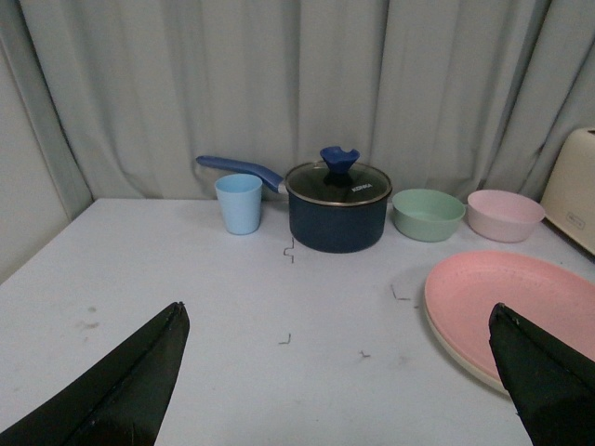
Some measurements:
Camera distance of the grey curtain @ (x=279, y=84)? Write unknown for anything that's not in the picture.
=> 585 millimetres
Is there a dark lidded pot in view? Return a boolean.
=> true
